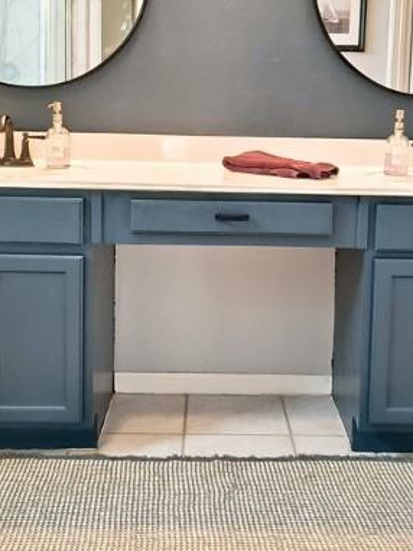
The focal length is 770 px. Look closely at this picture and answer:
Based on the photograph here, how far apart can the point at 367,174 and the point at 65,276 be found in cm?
103

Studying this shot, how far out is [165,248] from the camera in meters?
2.78

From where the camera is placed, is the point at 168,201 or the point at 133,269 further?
the point at 133,269

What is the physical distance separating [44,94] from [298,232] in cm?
107

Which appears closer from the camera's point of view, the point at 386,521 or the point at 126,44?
the point at 386,521

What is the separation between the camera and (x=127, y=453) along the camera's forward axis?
241 cm

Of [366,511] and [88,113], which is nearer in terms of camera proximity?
[366,511]

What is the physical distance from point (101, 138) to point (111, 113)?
96mm

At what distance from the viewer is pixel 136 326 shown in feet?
9.28

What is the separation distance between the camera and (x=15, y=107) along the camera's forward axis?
106 inches

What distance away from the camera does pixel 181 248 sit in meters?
2.78

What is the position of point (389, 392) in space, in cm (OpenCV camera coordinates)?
(55, 35, 235)

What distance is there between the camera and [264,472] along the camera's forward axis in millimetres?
2291

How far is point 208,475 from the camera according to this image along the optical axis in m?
2.27

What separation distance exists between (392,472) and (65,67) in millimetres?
1688

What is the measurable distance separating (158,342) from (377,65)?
1.27 meters

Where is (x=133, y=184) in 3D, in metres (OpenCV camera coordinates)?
(-0.21, -0.27, 2.22)

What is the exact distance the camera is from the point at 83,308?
7.61 feet

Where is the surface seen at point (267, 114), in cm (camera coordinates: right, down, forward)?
(22, -58, 270)

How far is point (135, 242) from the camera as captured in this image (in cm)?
229

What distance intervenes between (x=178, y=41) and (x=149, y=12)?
142mm
